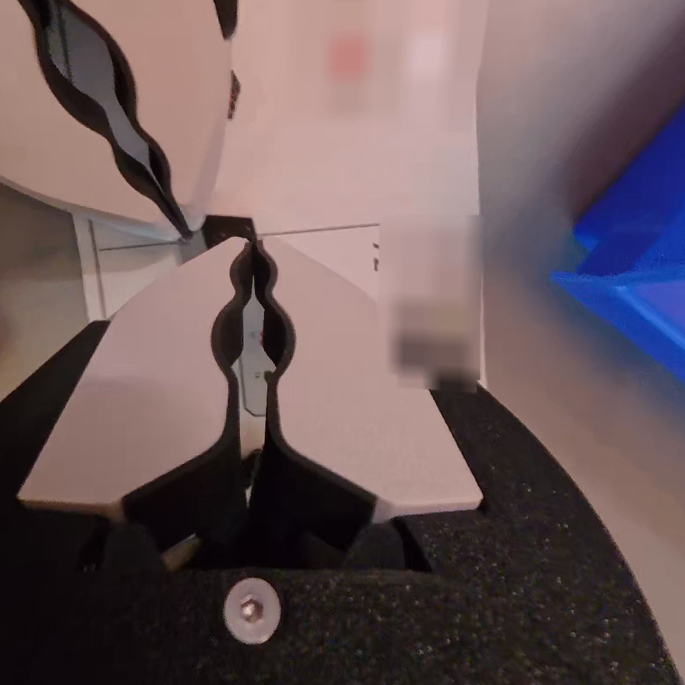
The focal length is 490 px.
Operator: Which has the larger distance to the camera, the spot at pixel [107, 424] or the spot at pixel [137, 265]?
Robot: spot at pixel [137, 265]
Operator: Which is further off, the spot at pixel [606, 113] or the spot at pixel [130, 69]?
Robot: spot at pixel [606, 113]
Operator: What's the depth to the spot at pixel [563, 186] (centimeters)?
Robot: 15.5
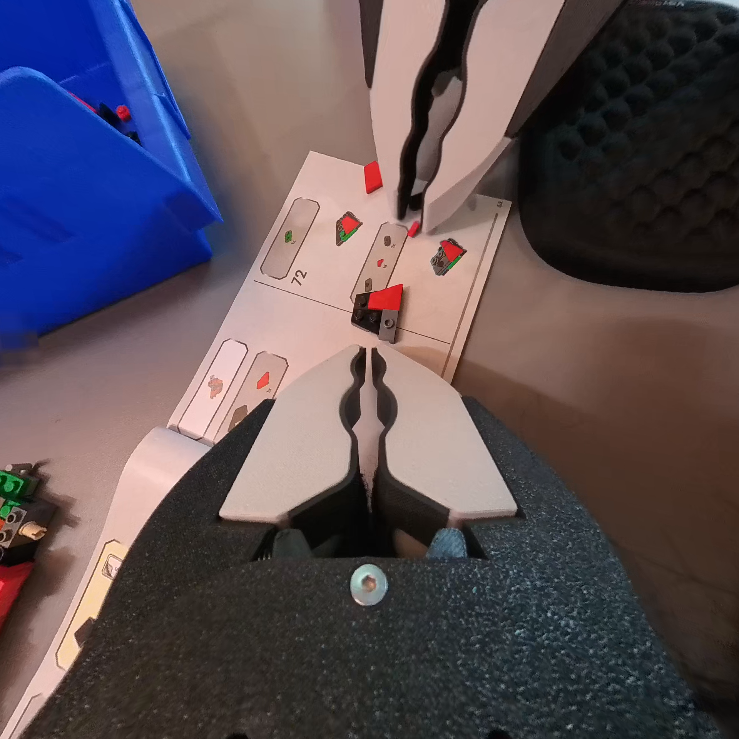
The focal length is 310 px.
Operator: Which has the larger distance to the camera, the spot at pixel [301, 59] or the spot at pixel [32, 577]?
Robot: spot at pixel [301, 59]
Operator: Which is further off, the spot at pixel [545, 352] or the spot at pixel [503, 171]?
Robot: spot at pixel [503, 171]
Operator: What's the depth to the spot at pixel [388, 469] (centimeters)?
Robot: 7.3
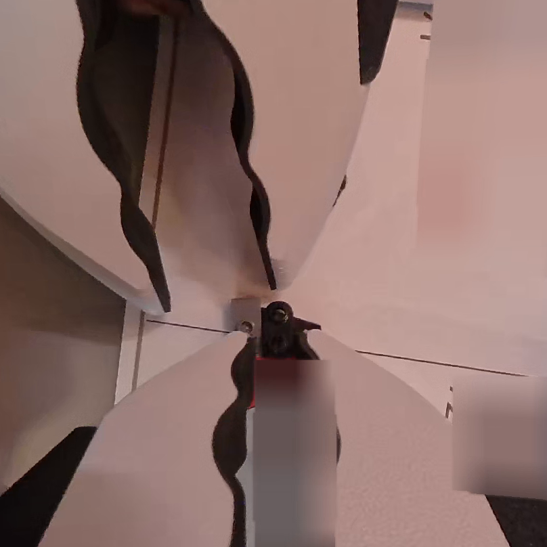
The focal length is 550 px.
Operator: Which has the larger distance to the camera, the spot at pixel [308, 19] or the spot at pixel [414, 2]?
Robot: spot at pixel [414, 2]
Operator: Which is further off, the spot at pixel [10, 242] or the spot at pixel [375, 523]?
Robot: spot at pixel [10, 242]
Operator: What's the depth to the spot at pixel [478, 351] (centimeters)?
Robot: 14.6
